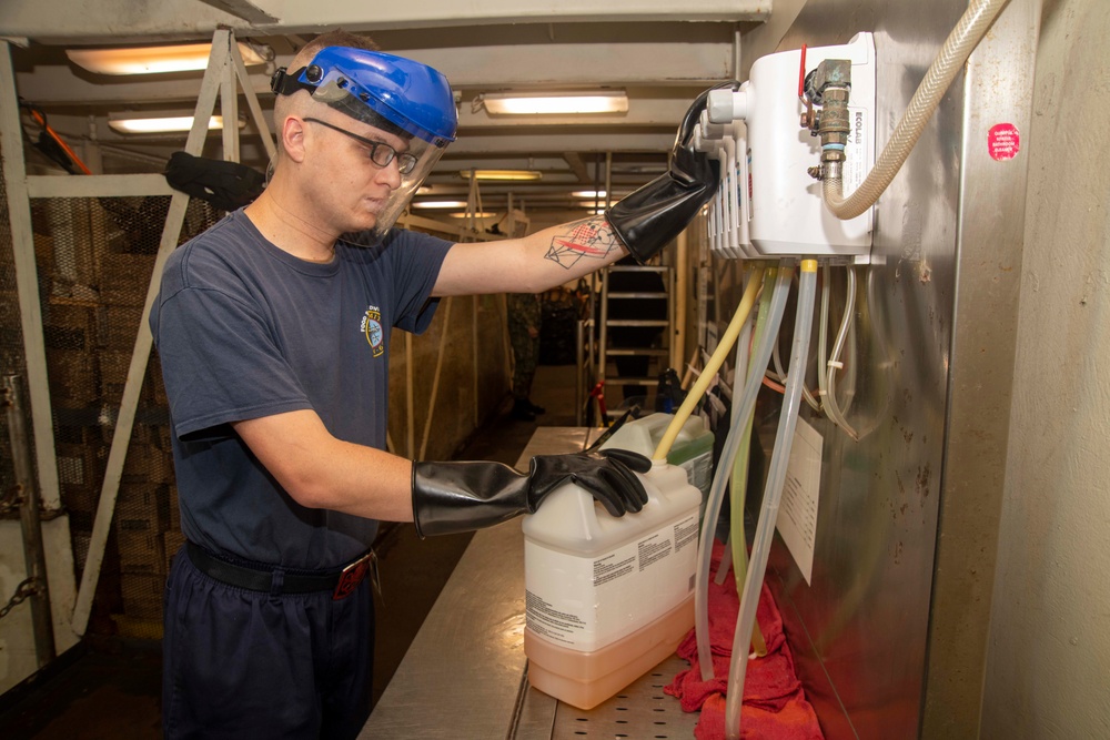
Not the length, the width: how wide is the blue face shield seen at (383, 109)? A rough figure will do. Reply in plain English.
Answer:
In reality, the blue face shield seen at (383, 109) is 23 cm wide.
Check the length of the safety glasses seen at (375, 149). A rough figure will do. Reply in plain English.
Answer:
Measured end to end, the safety glasses seen at (375, 149) is approximately 16 cm.
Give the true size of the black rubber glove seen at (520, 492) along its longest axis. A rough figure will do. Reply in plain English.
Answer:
Based on the photo, the length of the black rubber glove seen at (520, 492) is estimated at 30 cm.
